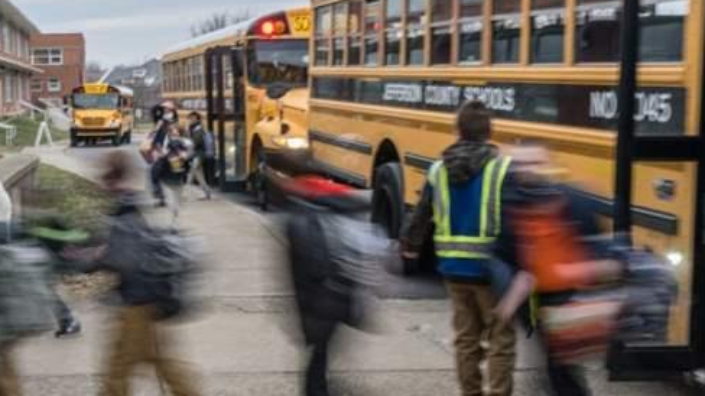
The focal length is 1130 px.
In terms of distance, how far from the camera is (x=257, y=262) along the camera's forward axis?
36.8 feet

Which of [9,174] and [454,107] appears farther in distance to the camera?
[9,174]

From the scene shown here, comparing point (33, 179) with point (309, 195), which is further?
point (33, 179)

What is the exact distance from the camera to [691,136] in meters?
5.79

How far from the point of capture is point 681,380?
691 cm

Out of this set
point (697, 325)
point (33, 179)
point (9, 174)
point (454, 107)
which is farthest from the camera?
point (33, 179)

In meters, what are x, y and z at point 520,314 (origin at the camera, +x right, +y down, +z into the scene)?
(0.80, 0.55, 5.49)

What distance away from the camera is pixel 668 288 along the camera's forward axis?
498cm

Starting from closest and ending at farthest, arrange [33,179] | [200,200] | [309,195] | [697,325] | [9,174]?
[309,195]
[697,325]
[9,174]
[33,179]
[200,200]

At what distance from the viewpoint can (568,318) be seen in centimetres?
478

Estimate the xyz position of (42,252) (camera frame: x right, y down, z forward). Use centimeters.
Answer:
(-137, 24, 486)

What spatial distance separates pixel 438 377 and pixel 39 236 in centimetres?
291

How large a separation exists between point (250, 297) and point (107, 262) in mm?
4431

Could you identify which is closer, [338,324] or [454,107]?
[338,324]

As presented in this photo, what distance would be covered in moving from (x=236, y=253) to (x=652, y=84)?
6375mm

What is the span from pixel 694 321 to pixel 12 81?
65.7 metres

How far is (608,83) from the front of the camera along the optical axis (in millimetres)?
6682

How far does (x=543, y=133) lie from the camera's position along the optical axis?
7522mm

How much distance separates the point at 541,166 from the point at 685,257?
4.98 ft

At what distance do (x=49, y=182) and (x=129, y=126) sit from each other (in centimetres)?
2930

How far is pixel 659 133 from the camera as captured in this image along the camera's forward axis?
6.08 metres

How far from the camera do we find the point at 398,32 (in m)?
10.5

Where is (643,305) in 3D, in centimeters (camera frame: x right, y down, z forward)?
(122, 45, 492)
